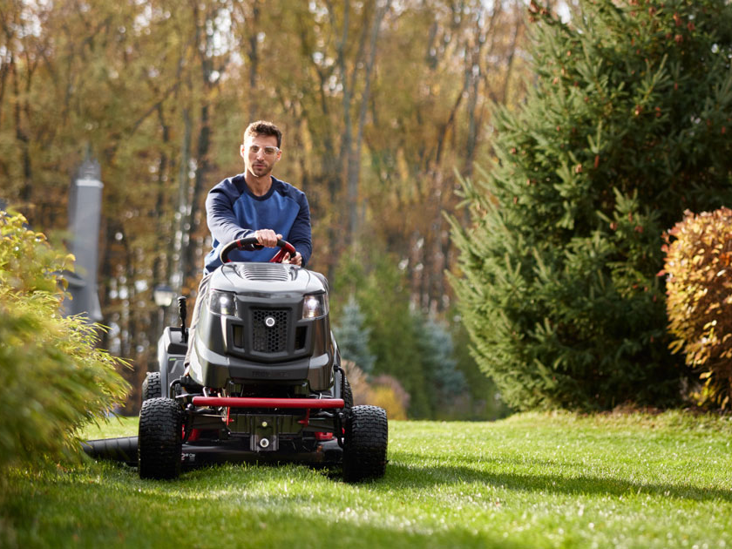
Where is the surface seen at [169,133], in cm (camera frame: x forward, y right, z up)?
(3308, -573, 414)

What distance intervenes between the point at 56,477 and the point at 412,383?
86.3 ft

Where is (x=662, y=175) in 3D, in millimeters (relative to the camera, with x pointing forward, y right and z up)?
(12828, 3535, 1183)

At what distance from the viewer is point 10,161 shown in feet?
101

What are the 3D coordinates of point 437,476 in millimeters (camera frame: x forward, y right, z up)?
(6375, 413, -1173)

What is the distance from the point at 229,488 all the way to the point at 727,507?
2.41 meters

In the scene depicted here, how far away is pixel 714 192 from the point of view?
12.5m

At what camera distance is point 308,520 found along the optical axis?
438 cm

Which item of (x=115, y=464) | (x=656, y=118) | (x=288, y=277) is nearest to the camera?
(x=288, y=277)

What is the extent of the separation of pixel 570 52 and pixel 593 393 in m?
4.19

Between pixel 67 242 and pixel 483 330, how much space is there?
13.9m

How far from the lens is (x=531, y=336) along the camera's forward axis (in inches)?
524

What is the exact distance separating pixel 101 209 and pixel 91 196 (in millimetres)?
4229

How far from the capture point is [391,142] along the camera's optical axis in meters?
38.2

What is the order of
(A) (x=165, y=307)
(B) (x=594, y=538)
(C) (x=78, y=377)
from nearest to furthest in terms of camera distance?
(B) (x=594, y=538) < (C) (x=78, y=377) < (A) (x=165, y=307)

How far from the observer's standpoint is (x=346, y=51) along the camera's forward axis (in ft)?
115

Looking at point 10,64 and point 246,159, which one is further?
point 10,64

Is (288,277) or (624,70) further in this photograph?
(624,70)

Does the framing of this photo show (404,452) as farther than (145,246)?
No

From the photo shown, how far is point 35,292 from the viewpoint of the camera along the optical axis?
21.8 feet

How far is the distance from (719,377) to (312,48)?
25.2 metres

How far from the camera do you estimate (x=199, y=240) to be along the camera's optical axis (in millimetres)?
33023

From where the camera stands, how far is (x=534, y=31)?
13.8m
